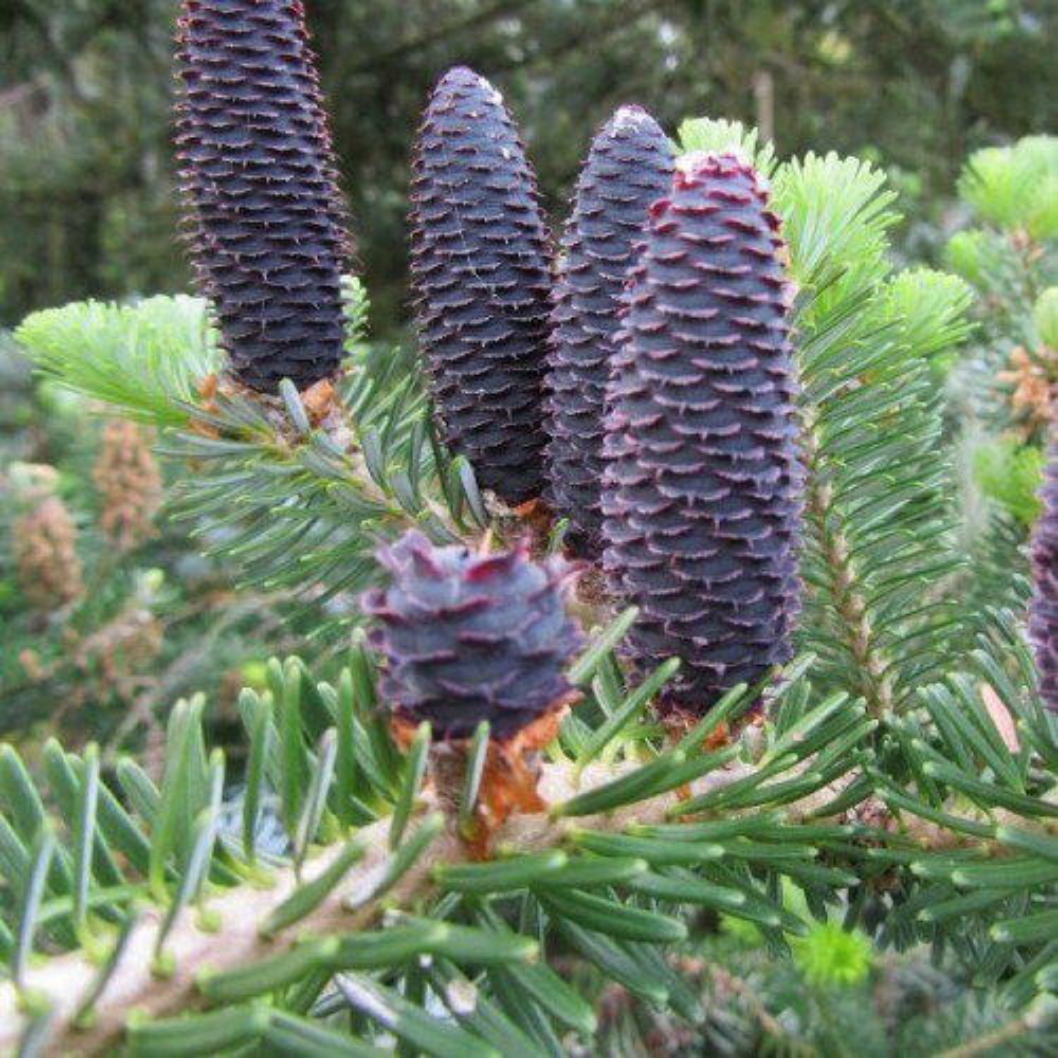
> Find the true width of the upright fir cone at (705,441).
1.0 inches.
> How long do you think the upright fir cone at (705,441) is?
2.9 inches.
> From where this photo was taken, how far away is the upright fir cone at (705,441)?
9.2 inches.
